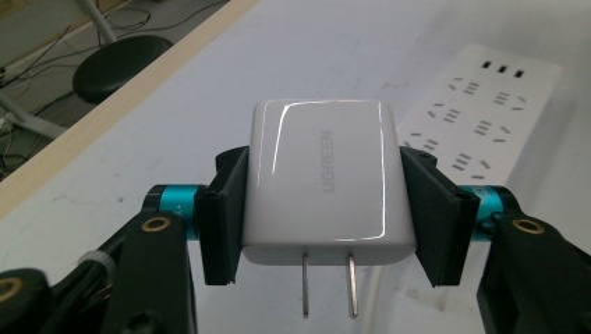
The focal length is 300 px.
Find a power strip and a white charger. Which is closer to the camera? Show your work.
Power strip: at (470, 123), depth ≈ 24.5 cm
White charger: at (326, 215), depth ≈ 7.5 cm
Comparison: 7.5 < 24.5
Closer to the camera: white charger
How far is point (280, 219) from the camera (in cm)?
7.5
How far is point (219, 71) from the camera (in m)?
0.383
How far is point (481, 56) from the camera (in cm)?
29.5
